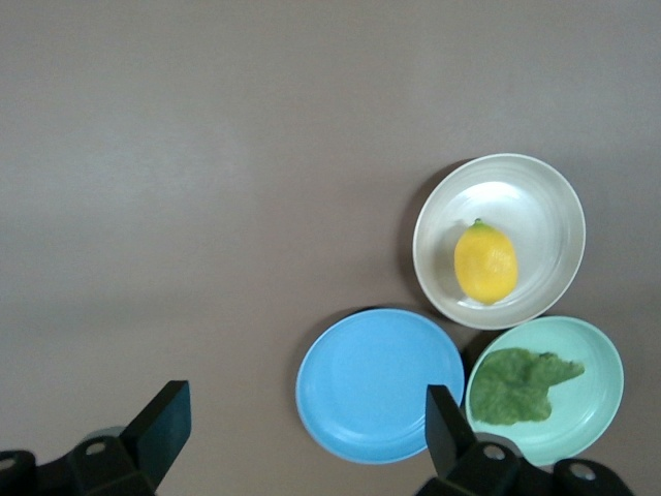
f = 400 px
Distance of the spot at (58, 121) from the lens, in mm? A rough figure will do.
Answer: 414 mm
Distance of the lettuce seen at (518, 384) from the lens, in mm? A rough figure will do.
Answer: 494 mm
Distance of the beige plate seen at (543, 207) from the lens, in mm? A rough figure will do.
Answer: 454 mm
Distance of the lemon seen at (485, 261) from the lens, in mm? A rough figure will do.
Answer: 410 mm
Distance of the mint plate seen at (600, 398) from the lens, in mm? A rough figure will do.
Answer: 499 mm
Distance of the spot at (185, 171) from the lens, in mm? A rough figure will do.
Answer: 432 mm
